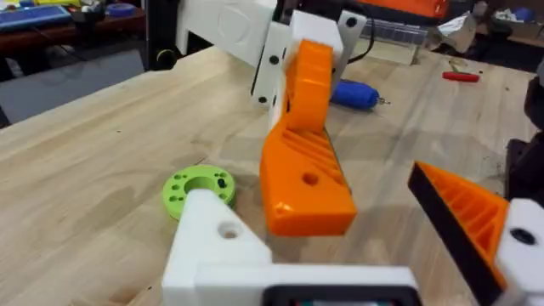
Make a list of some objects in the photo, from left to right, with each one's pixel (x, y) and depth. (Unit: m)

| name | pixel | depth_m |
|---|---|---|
| green plastic ring | [176, 189] | 0.387 |
| blue tape roll | [353, 94] | 0.572 |
| blue tape roll | [526, 14] | 1.520 |

